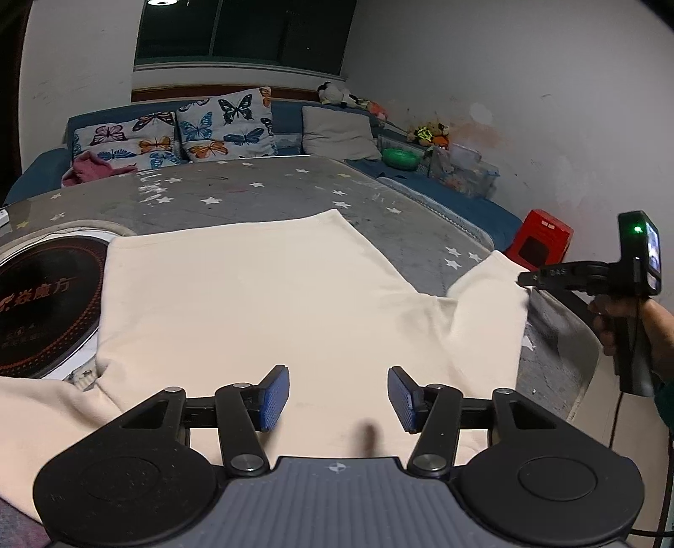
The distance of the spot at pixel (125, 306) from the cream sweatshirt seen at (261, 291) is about 0.116 m.
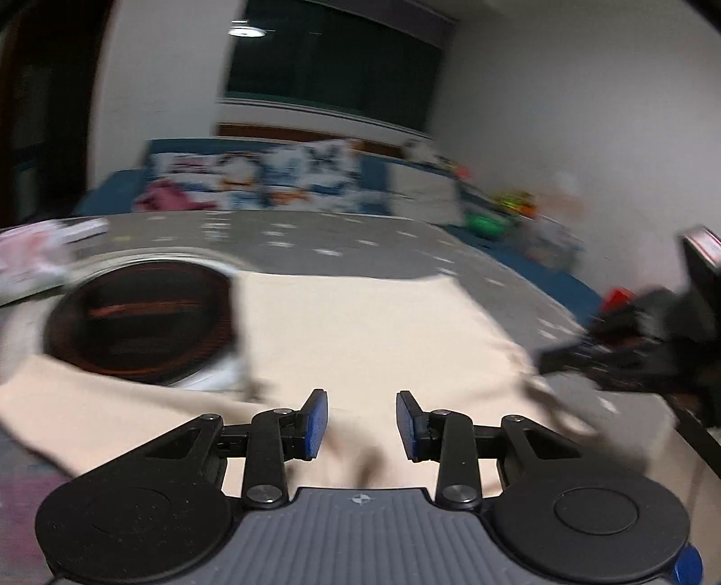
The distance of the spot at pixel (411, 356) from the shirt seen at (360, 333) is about 0.052 m.
